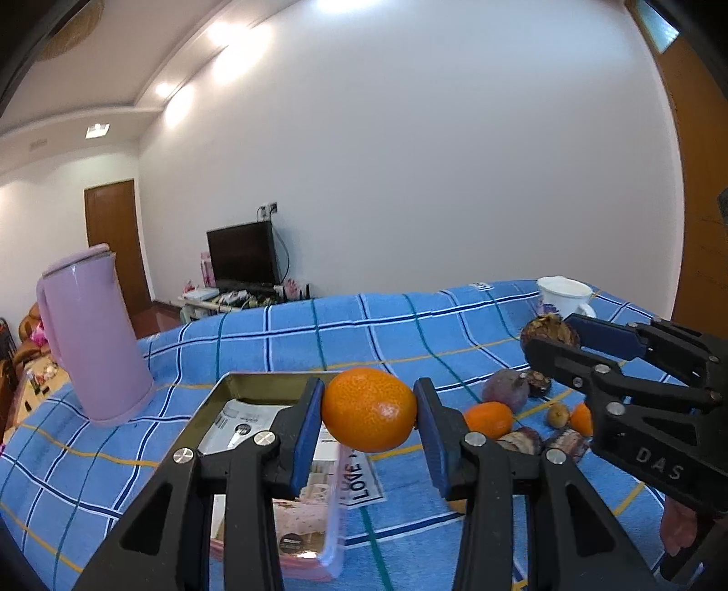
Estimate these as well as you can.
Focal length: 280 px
How far from the camera would you say pixel column 372, row 417 is?

about 9.8cm

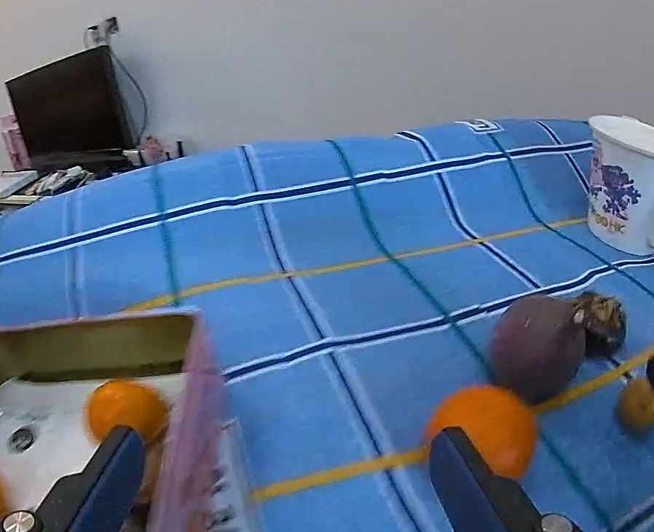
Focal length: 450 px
How far from the camera would you say pixel column 599, row 189 is?

about 32.5cm

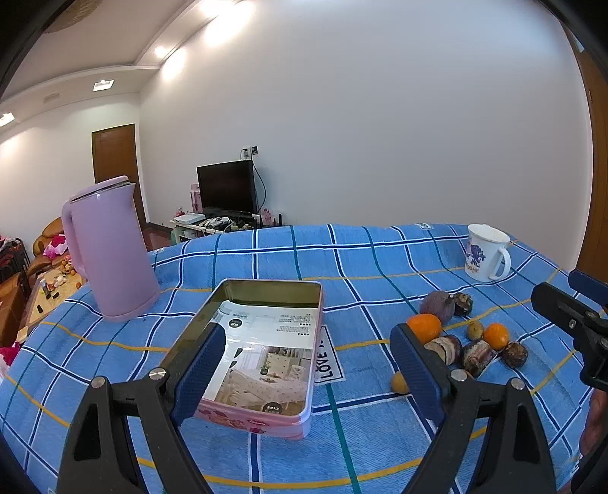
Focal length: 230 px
How far from the camera would you say pixel column 316, row 238 is?

about 46.5cm

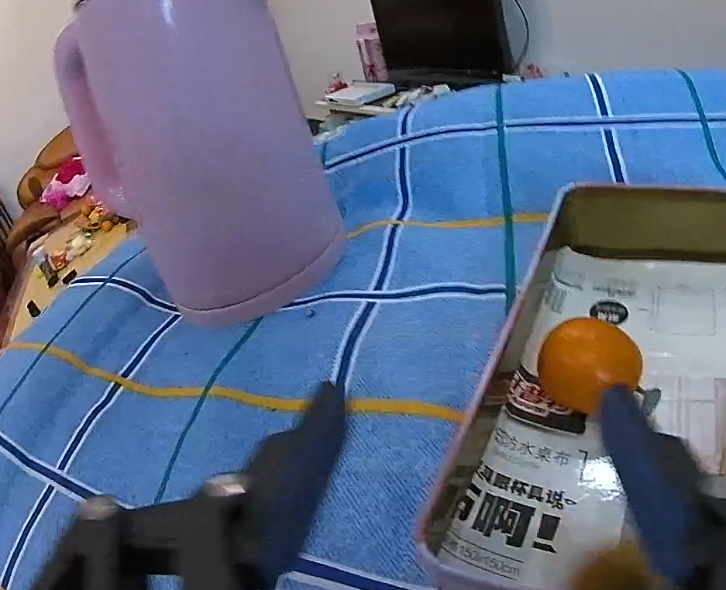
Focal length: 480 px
How far from the camera would you say pixel column 375, row 246 is?

about 31.4cm

